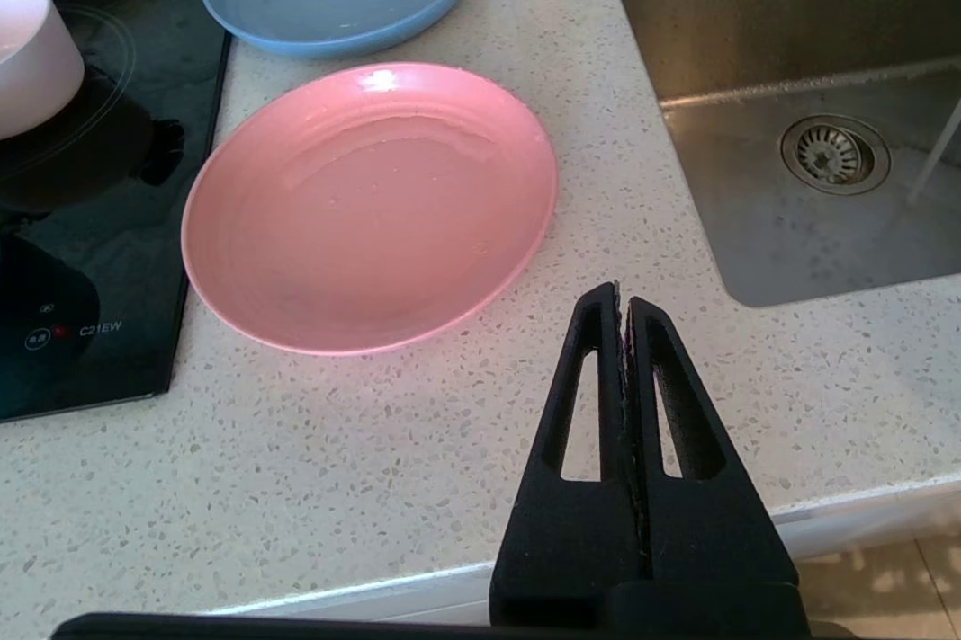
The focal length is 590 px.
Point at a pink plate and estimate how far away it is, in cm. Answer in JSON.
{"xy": [372, 199], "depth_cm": 34.8}
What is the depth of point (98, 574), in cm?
25.6
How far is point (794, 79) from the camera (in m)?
0.703
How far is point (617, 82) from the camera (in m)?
0.398
